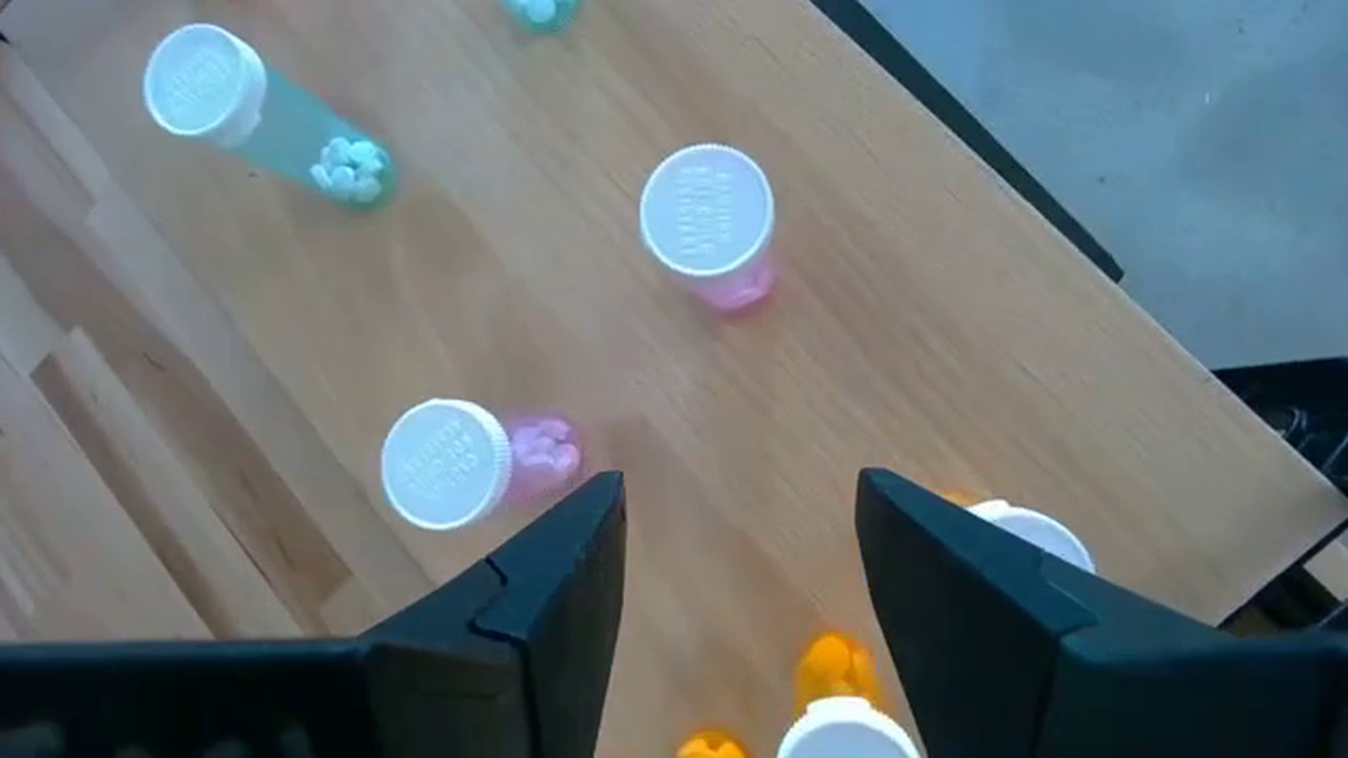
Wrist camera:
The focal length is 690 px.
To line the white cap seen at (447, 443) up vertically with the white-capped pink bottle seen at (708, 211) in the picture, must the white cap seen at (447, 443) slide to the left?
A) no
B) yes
A
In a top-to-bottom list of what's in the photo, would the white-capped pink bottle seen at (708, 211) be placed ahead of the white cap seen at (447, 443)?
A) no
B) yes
B
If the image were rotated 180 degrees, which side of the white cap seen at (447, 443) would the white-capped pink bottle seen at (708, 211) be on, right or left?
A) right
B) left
B
